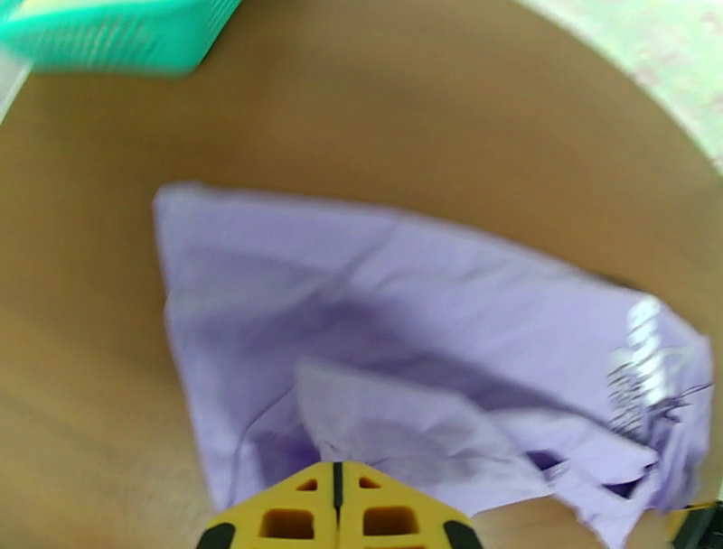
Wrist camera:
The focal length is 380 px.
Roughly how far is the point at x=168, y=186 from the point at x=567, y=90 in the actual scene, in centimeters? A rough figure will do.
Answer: around 37 cm
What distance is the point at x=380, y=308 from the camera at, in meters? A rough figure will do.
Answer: around 0.22 m
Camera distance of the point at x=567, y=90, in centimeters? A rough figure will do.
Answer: around 30 cm
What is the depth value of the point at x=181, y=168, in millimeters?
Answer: around 215 mm
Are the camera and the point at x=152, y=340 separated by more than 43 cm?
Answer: no
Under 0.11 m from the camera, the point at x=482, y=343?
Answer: no
